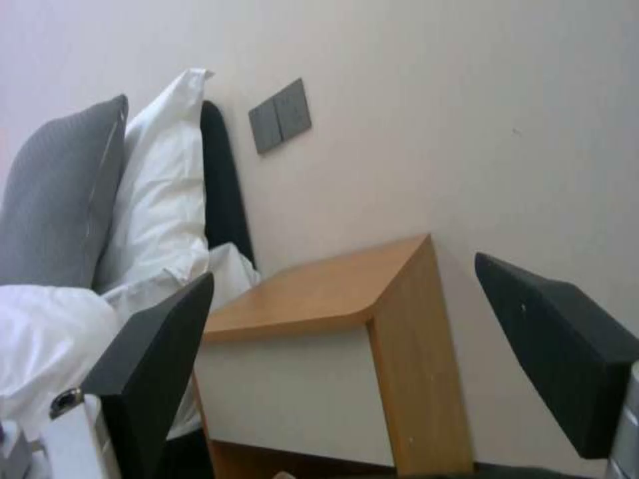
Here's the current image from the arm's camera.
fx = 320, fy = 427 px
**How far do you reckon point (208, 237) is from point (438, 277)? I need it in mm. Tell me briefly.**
~596 mm

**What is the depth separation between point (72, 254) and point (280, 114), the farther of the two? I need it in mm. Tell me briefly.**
It's 165 mm deeper.

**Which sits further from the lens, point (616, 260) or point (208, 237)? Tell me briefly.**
point (208, 237)

